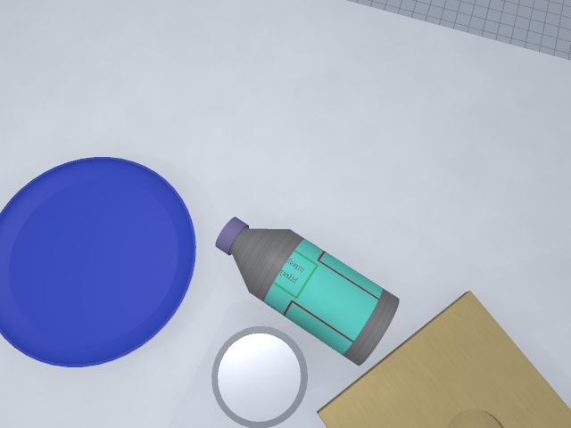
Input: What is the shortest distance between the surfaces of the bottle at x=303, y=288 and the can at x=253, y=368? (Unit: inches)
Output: 0.5
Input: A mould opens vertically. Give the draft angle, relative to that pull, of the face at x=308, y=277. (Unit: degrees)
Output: 89
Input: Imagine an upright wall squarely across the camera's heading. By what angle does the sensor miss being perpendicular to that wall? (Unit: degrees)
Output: 17
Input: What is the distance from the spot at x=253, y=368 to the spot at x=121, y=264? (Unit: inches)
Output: 7.9
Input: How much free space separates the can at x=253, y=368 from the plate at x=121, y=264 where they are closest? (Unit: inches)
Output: 2.4
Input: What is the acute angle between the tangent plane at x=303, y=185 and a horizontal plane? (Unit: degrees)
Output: 0
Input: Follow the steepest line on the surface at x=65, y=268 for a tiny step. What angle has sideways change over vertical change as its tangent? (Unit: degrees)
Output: 90
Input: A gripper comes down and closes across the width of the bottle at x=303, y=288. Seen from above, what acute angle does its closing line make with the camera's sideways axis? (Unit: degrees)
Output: 57
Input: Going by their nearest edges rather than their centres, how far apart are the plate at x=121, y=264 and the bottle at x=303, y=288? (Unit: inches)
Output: 0.9
